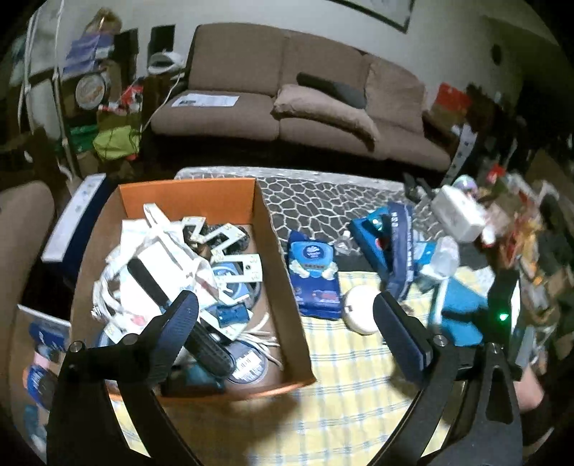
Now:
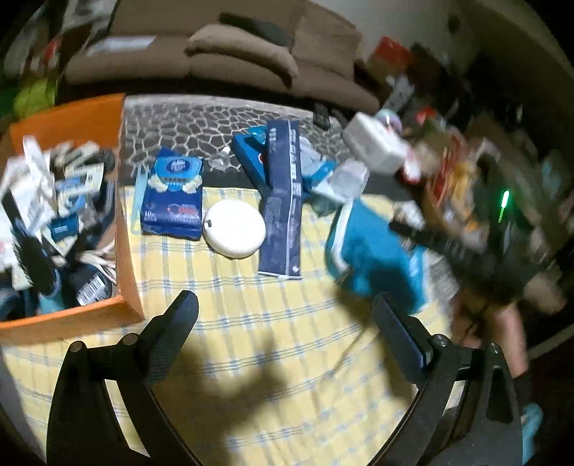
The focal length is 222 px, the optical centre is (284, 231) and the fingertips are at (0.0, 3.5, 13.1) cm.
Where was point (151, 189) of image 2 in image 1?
[294, 274]
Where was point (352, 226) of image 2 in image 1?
[448, 299]
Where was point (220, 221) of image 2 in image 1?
[357, 305]
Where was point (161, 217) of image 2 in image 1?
[308, 302]
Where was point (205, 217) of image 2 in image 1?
[345, 302]
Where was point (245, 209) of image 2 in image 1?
[373, 294]
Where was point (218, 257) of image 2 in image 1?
[353, 334]
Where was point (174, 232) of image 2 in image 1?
[318, 314]
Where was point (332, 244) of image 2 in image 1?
[433, 317]
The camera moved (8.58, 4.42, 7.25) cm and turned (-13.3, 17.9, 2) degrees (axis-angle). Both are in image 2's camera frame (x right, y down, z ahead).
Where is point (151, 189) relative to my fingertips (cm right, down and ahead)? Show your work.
Match in image 1: (294, 274)
Lens distortion: too large to triangulate
Estimated depth ≈ 24.4 cm
Right of the camera ≈ -17.1 cm
Down from the camera ≈ -5.4 cm
From the fingertips = (right, down, depth) - fingertips = (-17.1, -5.4, 24.4) - (0.0, 3.5, 13.1) = (-17.1, -8.9, 11.3) cm
Would closing now pinch that exact spot? no
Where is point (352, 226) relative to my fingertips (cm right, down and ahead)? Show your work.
Match in image 1: (448, 299)
Lens distortion: too large to triangulate
Estimated depth ≈ 36.0 cm
Right of the camera ≈ 11.3 cm
Down from the camera ≈ -0.9 cm
From the fingertips = (right, down, depth) - fingertips = (11.3, -0.9, 36.0) - (0.0, 3.5, 13.1) = (11.3, -4.4, 22.9) cm
Would closing now pinch that exact spot? no
